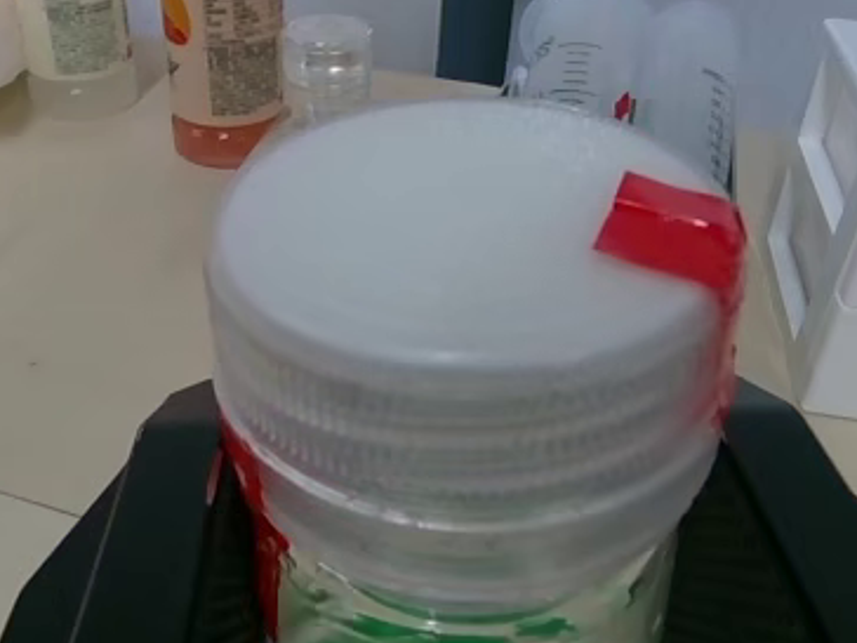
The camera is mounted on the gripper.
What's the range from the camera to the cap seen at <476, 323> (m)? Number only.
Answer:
0.056
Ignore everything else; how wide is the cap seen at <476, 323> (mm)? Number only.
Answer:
34
